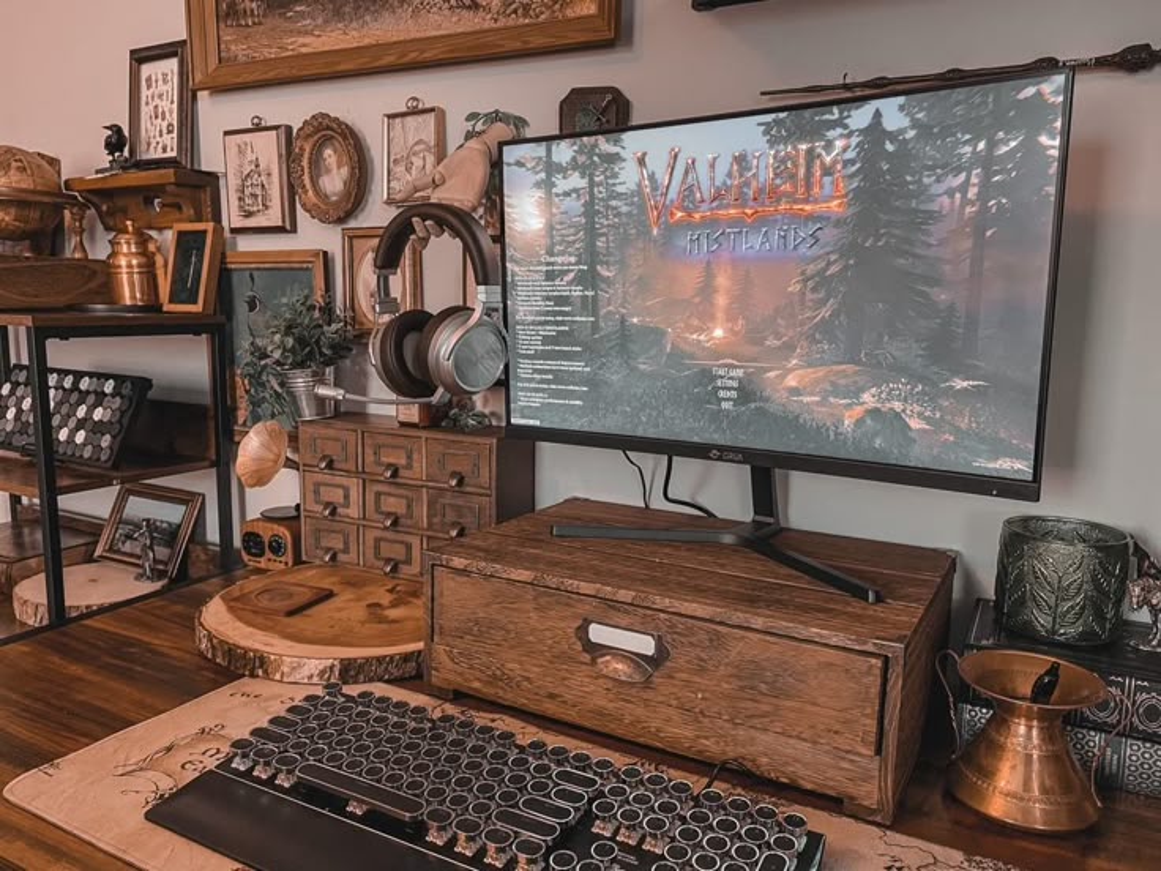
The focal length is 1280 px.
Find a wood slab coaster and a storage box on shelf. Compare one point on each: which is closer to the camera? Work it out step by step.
Wood slab coaster: pixel (316, 628), depth ≈ 127.9 cm
Storage box on shelf: pixel (403, 489), depth ≈ 143.1 cm
Comparison: 127.9 < 143.1
Closer to the camera: wood slab coaster
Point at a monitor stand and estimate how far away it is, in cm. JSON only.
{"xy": [742, 538], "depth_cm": 121.1}
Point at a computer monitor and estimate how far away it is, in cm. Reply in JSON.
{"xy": [800, 284], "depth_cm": 113.7}
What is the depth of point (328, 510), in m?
1.483
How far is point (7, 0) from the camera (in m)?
1.935
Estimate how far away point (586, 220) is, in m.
1.246
